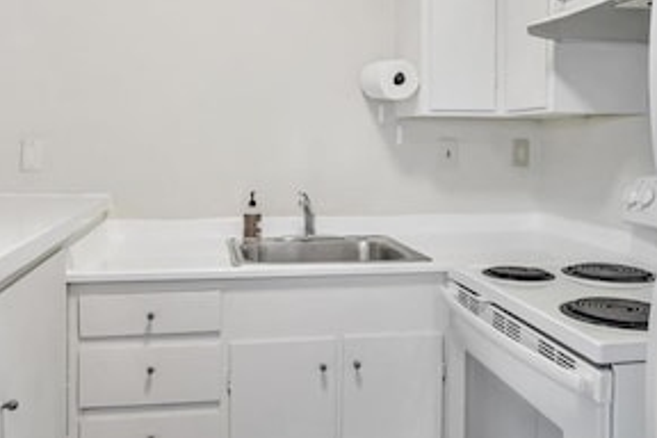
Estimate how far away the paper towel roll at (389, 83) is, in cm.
236.1
